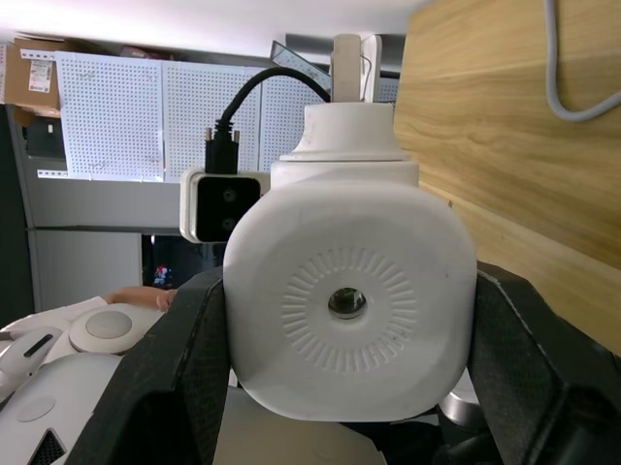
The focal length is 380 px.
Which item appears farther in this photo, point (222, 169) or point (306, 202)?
point (222, 169)

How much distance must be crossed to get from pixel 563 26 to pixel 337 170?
0.33m

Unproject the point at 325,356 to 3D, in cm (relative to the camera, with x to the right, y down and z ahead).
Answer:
(0.3, 2.9, 8.8)

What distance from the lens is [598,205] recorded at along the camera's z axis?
26.5 centimetres

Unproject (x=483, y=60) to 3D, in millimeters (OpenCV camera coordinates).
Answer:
(185, -187, 402)

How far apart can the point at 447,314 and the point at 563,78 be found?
12.19 inches

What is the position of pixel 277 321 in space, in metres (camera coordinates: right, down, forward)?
(-0.008, 0.020, 0.085)

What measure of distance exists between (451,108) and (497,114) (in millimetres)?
96

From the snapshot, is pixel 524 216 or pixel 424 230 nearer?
pixel 424 230

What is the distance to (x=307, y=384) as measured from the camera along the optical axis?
3.50 inches

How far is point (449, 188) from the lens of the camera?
1.520 feet

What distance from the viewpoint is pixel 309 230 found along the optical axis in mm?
79

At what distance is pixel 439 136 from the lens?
49.2 cm

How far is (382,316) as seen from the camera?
8.5cm

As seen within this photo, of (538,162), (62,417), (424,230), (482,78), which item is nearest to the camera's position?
(424,230)

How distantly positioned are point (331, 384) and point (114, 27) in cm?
127.4

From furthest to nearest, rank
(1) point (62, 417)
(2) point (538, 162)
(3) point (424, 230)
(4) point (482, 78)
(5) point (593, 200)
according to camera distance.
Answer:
(4) point (482, 78) → (2) point (538, 162) → (5) point (593, 200) → (1) point (62, 417) → (3) point (424, 230)

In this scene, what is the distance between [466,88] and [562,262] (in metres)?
0.24

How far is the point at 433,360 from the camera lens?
8.6 cm

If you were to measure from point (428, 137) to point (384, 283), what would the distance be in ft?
1.59

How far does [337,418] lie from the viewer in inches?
3.54

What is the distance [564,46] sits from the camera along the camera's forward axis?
29.8 centimetres

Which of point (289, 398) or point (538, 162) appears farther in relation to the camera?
point (538, 162)
